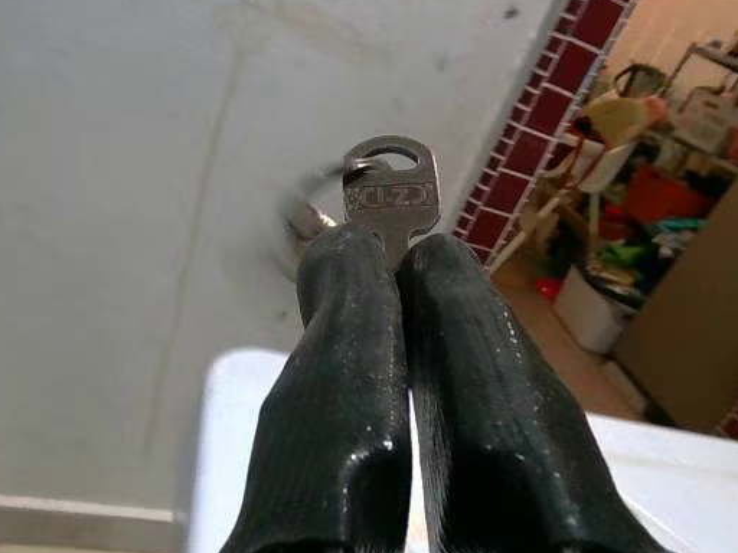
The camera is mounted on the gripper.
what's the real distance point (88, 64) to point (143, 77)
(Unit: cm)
Approximately 5.1 centimetres.
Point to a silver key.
(392, 196)
